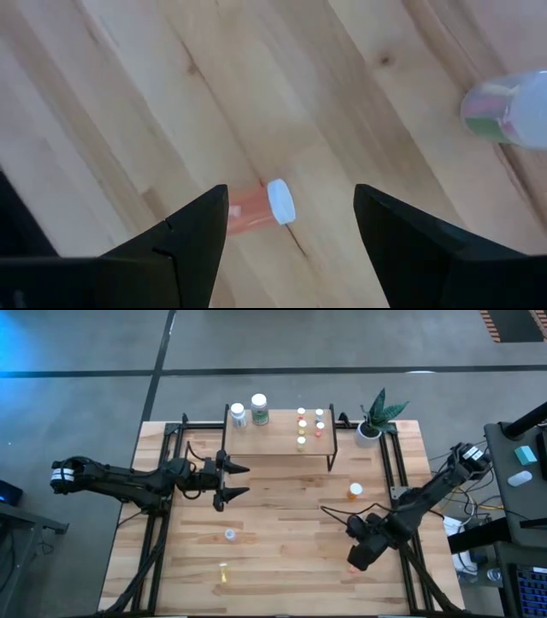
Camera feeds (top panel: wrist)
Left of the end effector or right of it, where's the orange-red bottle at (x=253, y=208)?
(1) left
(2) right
(1)
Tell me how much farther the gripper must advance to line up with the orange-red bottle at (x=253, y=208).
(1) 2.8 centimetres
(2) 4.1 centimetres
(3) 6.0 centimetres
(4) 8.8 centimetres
(3)
